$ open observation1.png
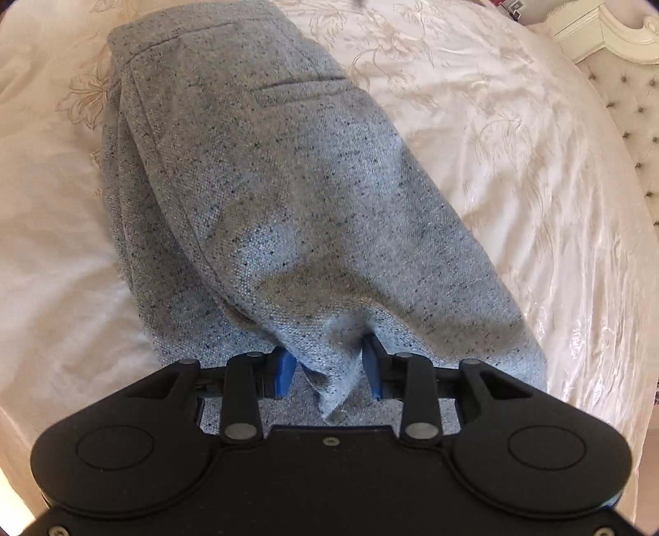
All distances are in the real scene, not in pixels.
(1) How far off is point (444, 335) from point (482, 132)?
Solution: 9.2 inches
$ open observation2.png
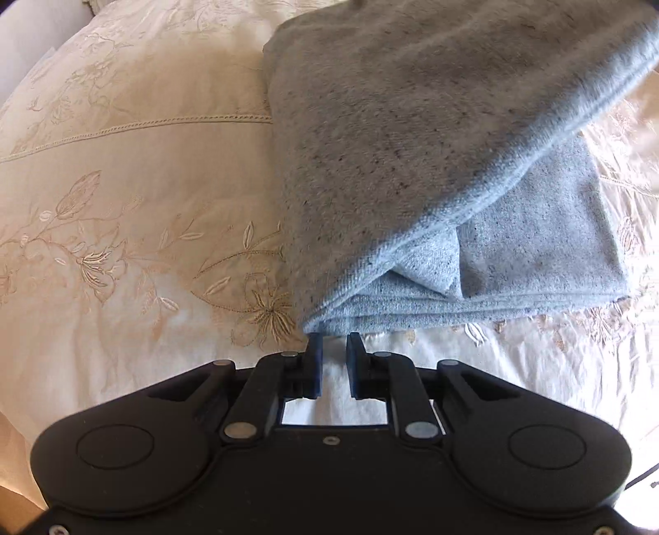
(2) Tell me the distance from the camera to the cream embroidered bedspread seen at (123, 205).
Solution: 8.5 inches
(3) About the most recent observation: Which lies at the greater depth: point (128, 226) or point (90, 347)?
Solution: point (128, 226)
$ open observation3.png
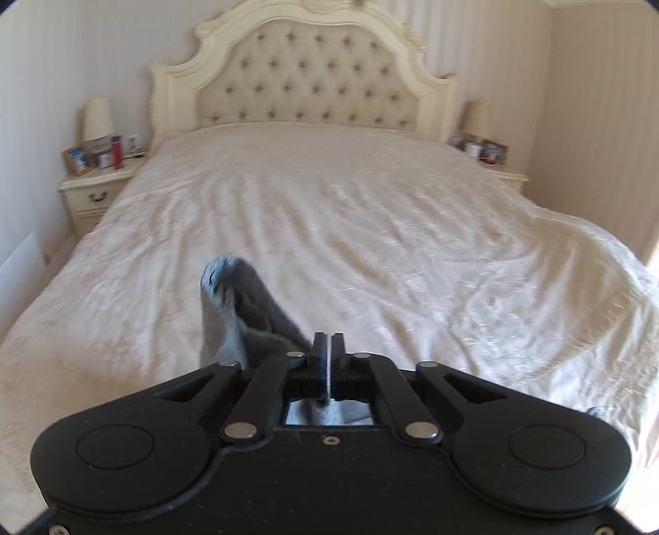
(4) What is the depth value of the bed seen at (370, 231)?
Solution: 32.1 inches
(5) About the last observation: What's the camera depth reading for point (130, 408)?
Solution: 2.4 inches
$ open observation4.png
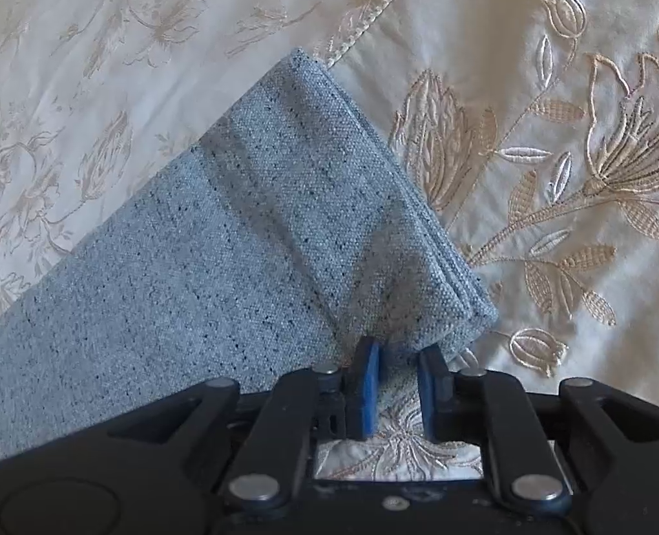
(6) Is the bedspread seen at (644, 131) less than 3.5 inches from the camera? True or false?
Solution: false
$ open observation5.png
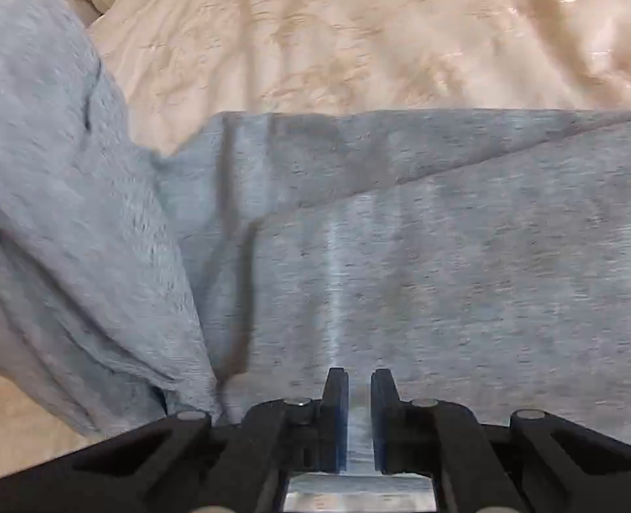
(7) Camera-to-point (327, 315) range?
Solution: 9.4 inches
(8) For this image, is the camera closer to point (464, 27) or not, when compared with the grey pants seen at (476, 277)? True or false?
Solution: false
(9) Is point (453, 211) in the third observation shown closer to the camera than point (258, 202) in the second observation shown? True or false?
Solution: false
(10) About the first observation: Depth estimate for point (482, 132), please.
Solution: 10.9 inches
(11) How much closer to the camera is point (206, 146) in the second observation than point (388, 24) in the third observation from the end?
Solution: 46.6 inches
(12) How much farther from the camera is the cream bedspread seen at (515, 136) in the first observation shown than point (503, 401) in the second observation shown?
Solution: 10.0 inches
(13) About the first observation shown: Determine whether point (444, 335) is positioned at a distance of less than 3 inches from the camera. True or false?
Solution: false
